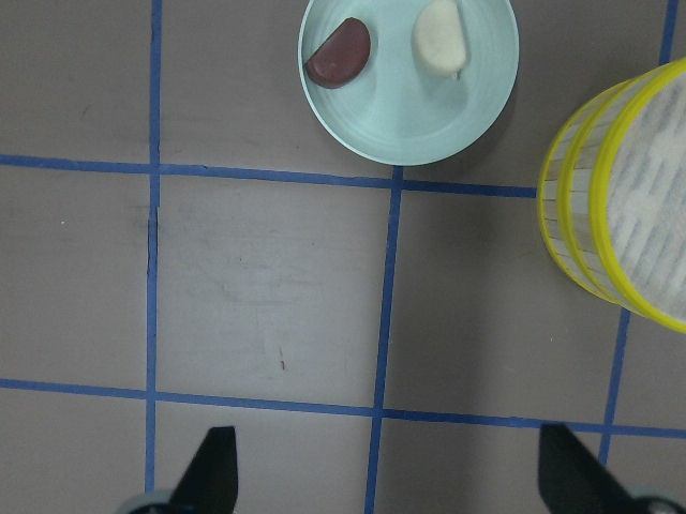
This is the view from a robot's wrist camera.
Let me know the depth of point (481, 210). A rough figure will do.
Roughly 19 inches

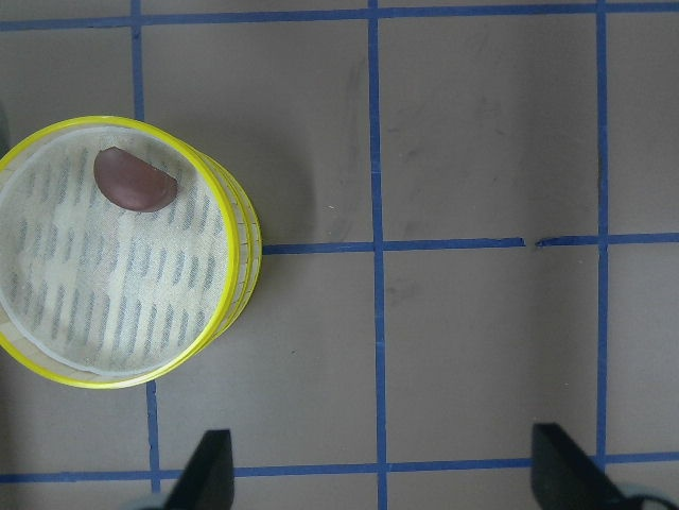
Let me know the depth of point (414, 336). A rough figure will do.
Roughly 21 inches

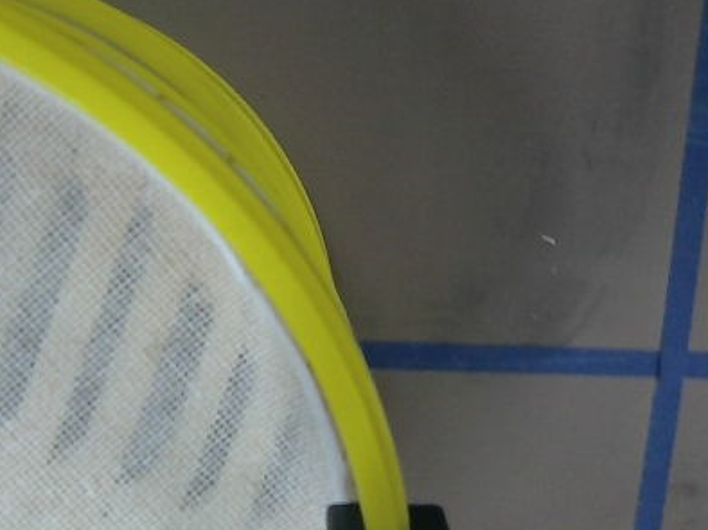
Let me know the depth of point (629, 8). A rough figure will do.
Roughly 10 inches

